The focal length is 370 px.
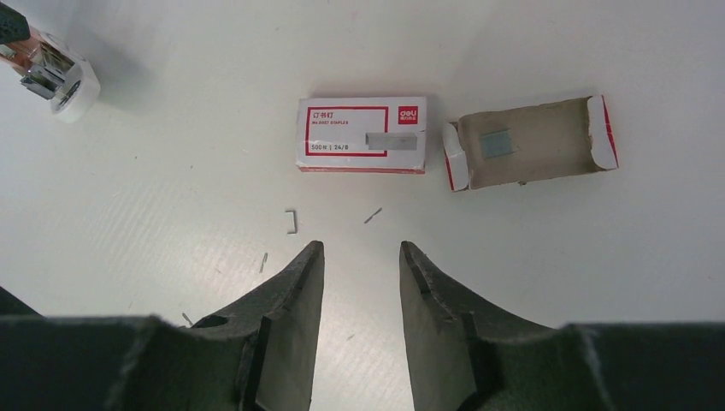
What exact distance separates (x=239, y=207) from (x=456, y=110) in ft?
0.442

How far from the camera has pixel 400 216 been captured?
0.665 feet

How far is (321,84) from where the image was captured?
0.207 m

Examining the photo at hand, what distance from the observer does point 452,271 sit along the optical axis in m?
0.200

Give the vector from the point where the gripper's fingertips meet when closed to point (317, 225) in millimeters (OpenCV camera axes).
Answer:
(-25, -6, 60)

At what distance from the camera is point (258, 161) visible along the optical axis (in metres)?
0.213

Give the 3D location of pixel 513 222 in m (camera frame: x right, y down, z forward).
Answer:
(0.078, 0.009, 0.195)

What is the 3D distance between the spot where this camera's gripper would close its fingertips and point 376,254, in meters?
0.057

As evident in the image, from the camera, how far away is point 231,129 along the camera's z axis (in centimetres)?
21.5

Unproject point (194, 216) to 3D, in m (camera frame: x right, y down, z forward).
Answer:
(-0.102, 0.006, 0.219)

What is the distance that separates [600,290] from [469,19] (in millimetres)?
159

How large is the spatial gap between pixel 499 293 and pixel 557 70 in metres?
0.121

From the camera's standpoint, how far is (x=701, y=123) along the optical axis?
0.596 feet

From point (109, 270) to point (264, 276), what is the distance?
0.336 feet

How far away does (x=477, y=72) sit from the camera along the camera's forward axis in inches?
7.70

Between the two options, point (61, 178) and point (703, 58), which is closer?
point (703, 58)

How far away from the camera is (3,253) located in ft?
0.779

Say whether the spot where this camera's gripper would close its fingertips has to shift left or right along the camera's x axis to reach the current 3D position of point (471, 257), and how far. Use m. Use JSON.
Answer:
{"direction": "right", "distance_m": 0.059}

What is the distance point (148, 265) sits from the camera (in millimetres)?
224

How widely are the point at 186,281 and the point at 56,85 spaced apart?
0.123m

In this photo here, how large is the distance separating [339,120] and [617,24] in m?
0.150

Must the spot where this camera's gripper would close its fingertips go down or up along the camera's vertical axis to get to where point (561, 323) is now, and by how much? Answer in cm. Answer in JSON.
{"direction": "down", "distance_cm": 4.5}

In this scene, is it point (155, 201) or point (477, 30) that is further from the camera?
point (155, 201)

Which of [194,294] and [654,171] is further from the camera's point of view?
[194,294]

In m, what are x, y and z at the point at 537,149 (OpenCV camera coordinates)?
(0.089, -0.029, 0.189)
